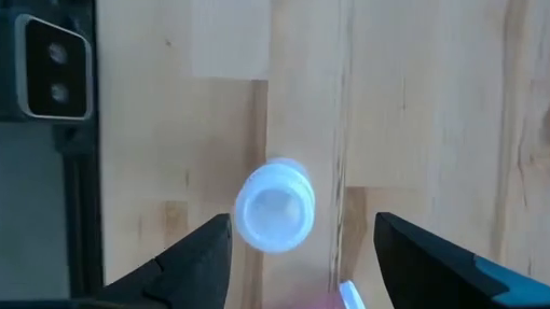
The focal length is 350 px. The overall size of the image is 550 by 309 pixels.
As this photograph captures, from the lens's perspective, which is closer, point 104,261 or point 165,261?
point 165,261

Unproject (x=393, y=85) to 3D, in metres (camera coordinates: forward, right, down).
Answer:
(0.184, 0.062, -0.036)

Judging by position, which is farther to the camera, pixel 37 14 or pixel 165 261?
pixel 37 14

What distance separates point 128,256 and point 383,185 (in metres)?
0.151

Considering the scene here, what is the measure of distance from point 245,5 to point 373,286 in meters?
0.169

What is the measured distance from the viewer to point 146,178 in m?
0.196

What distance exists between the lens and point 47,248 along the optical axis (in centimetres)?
20.3

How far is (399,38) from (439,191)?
0.275 feet

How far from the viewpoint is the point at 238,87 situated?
189 millimetres

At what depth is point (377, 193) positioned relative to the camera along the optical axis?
0.620 feet

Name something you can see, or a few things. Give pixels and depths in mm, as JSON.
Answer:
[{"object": "upright white bottle", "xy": [274, 206], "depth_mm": 130}]

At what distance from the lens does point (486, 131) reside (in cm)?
18.4

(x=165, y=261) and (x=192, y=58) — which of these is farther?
(x=192, y=58)

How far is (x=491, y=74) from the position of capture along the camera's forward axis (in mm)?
181

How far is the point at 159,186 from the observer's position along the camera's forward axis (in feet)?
0.643

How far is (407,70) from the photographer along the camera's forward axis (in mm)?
183

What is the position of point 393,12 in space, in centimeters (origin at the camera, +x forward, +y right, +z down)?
(18.1, 6.1, -7.3)

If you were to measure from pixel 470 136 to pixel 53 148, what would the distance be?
9.05 inches
